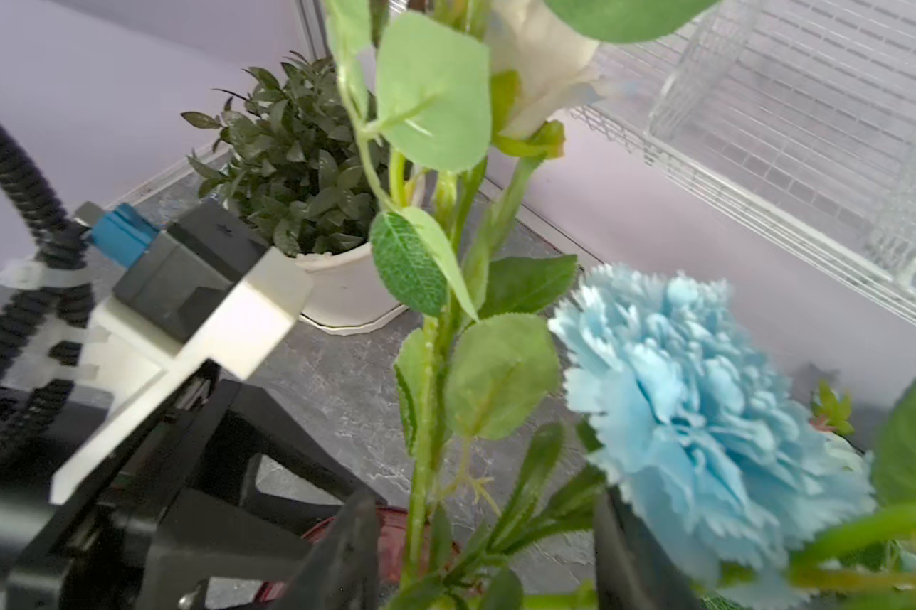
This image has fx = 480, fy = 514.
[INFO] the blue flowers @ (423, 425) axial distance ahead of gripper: 0.06 m
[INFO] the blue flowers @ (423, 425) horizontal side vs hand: left
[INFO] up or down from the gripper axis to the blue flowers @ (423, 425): down
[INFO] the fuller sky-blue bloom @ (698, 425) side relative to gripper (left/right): right
